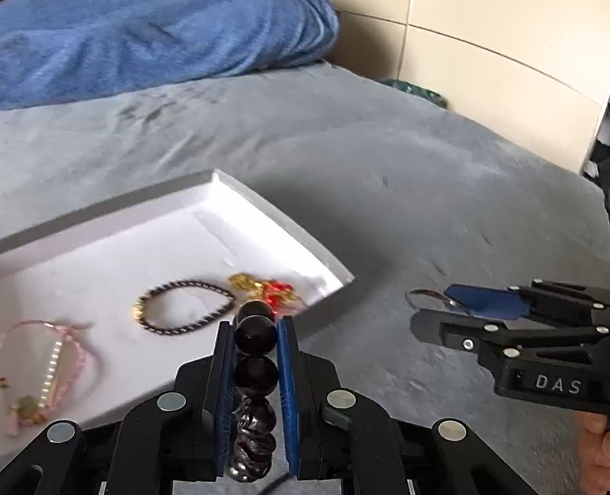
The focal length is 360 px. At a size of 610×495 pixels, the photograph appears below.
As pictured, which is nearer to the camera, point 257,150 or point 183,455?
point 183,455

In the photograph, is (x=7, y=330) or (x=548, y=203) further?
(x=548, y=203)

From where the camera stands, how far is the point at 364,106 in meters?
0.732

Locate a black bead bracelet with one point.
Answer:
[256, 372]

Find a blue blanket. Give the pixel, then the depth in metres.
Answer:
(117, 31), 0.705 metres

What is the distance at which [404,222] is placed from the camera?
39.1 cm

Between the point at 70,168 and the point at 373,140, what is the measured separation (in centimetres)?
46.9

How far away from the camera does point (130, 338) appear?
223mm

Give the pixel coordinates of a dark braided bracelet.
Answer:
[185, 304]

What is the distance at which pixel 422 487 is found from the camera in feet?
0.206

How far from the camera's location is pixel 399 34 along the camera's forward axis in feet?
4.504

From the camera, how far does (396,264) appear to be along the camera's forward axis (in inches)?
13.03

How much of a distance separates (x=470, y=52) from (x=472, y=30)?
9.0 centimetres

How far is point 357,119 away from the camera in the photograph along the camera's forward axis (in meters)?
0.660

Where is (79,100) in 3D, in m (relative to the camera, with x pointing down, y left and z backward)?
(-0.359, 0.534, -0.698)

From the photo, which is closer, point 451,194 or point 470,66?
point 451,194

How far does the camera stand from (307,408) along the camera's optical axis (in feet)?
0.249

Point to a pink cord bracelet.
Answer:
(46,372)

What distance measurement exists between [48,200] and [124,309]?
21.5 centimetres

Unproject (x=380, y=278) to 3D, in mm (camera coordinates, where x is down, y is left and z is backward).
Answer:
(27, -66, -312)

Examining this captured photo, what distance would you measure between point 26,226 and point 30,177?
11.5 centimetres
